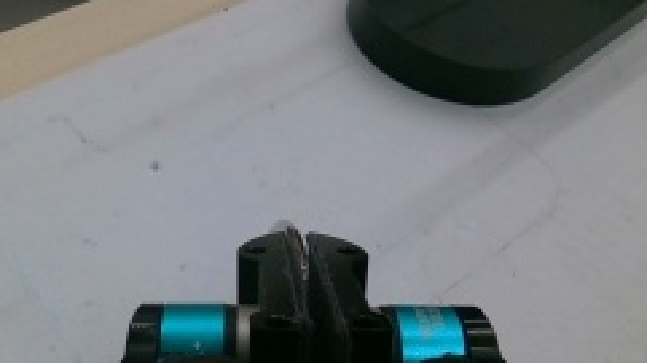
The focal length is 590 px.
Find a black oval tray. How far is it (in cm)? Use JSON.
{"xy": [484, 9], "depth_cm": 42.3}
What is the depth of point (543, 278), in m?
0.300
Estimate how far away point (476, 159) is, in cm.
34.2
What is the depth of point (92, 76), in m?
0.355
